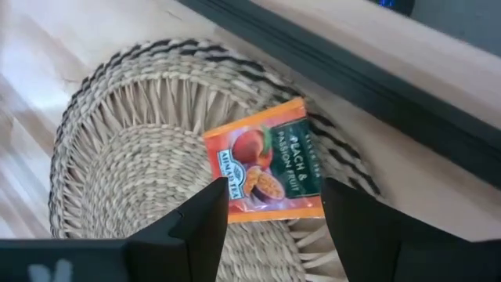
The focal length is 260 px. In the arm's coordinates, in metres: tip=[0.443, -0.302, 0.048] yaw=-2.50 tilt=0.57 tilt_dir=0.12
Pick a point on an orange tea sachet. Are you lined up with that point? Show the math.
Orange tea sachet: pixel (261, 153)
Where the gripper would land: (302, 172)
Offset right in the image ≈ -0.025 m
Offset up in the image ≈ 0.008 m
Image right, in the arm's axes = (cos(yaw), sin(yaw)) = (cos(-2.50), sin(-2.50)) = (-0.801, -0.598)
Image up, in the arm's axes = (-sin(yaw), cos(yaw)) = (0.598, -0.801)
Move = offset right * image right + offset up * image up = -0.025 * (-0.801, -0.598) + 0.008 * (0.598, -0.801) = (0.025, 0.009) m
New position = tip + move = (0.443, -0.302) + (0.025, 0.009) = (0.468, -0.293) m
Length of the move = sqrt(0.025^2 + 0.009^2) = 0.027 m
Lined up (within 0.02 m)? 0.027 >= 0.02, so no
